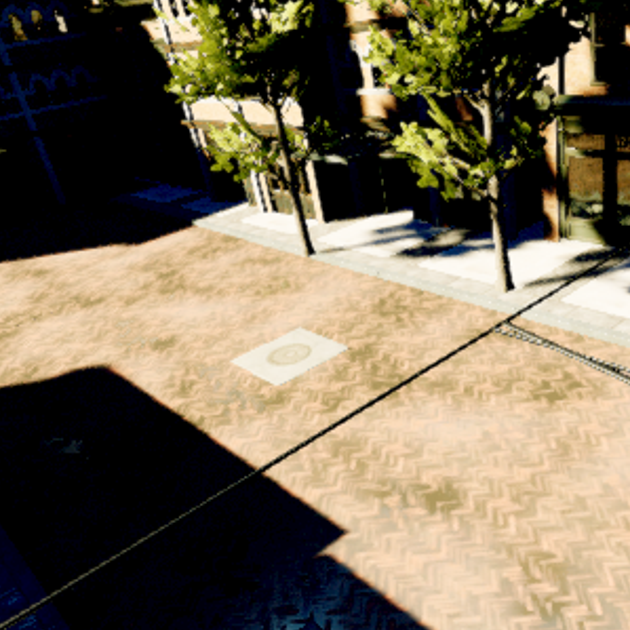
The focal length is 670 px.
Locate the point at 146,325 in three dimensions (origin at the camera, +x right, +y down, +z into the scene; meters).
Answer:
(-4.50, 0.40, 19.70)

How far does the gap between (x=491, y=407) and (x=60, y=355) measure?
11903 millimetres

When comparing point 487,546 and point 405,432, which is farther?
point 405,432

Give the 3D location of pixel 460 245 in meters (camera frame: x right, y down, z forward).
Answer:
(4.52, -2.06, 20.38)

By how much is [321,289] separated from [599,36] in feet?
31.8

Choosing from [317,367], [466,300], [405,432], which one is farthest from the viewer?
[466,300]

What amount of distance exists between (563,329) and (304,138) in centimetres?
1184

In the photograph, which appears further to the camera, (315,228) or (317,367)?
(315,228)

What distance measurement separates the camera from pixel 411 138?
15772 mm

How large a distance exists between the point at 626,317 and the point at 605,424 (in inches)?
159

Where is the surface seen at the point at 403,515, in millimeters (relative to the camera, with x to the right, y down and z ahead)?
(1424, 3175, 10292)

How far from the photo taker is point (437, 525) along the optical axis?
9.89 m

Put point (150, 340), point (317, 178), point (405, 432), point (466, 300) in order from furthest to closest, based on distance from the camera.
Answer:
point (317, 178) > point (150, 340) > point (466, 300) > point (405, 432)

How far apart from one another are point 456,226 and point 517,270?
4.65 metres

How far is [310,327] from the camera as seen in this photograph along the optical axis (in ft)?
57.1

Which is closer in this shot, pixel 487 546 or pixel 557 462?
pixel 487 546

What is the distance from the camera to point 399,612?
8589mm

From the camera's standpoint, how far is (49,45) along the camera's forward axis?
34998mm

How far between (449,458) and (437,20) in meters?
8.28

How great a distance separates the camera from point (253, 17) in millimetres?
21609

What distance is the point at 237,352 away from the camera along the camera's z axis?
16.9 meters

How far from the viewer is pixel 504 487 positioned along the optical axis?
10316 mm

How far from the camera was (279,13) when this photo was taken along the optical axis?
20.9 metres
